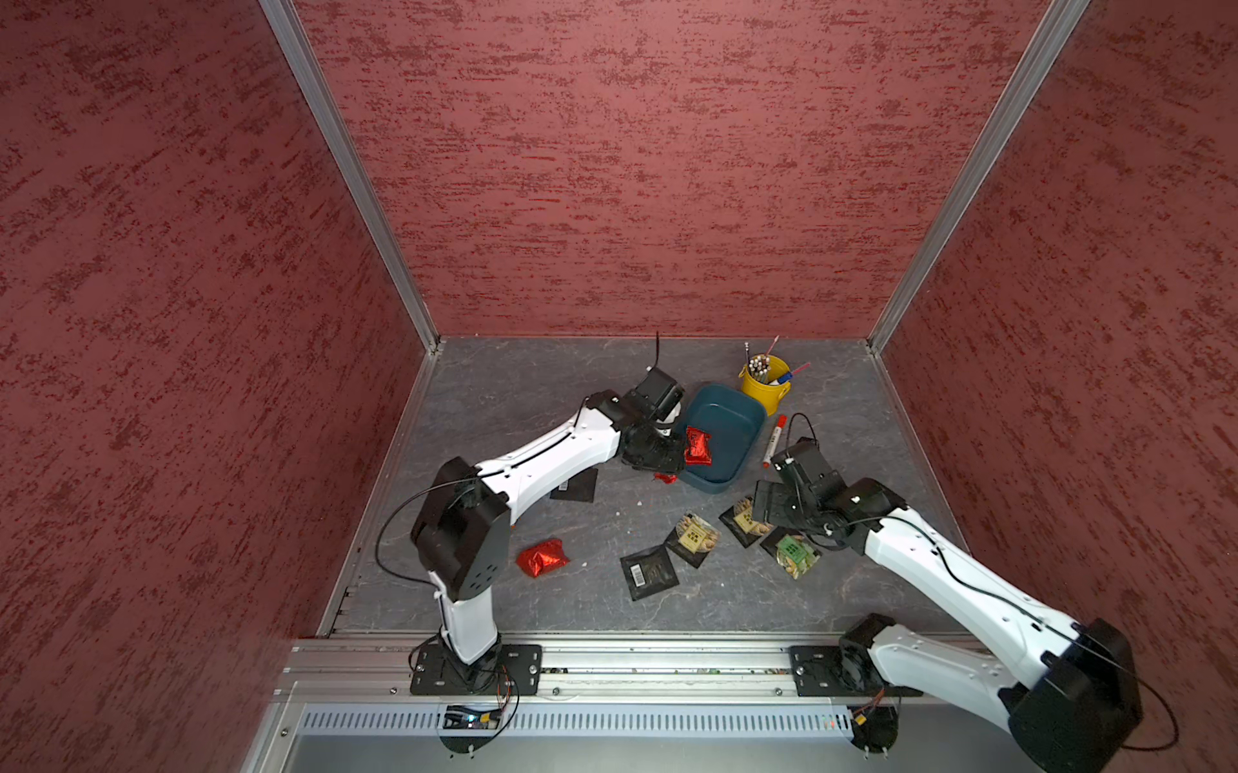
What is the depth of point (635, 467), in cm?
78.1
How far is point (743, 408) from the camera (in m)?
1.059
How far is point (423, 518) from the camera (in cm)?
49.8
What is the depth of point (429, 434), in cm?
105.4
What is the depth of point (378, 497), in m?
0.998
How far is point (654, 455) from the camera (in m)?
0.729
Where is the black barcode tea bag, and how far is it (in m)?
(648, 571), 0.858 m
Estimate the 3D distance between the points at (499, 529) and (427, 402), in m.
0.756
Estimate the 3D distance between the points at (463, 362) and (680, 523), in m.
0.678
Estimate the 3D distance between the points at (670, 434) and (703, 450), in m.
0.234
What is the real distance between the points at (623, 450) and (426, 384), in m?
0.741
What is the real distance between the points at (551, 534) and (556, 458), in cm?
41.7
